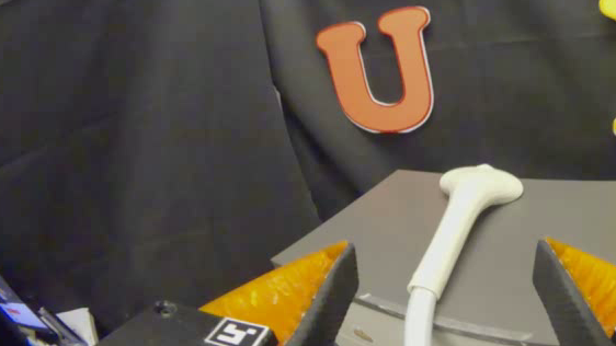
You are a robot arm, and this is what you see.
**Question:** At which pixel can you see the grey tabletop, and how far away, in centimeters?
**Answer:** (595, 218), 30.4 cm

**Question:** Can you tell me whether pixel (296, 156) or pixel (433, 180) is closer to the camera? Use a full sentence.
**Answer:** For pixel (296, 156) versus pixel (433, 180), closer to the camera is pixel (433, 180).

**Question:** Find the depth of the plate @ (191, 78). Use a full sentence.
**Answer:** I can't spot any plate.

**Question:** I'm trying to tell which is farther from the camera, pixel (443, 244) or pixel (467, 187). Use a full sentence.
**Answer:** Between pixel (443, 244) and pixel (467, 187), the greater distance from the camera belongs to pixel (467, 187).

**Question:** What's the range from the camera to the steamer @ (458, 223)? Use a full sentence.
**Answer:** Looking through the camera, the steamer @ (458, 223) is about 34.2 cm away.

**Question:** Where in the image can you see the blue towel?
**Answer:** I'd need a view that shows the blue towel, and this one doesn't.

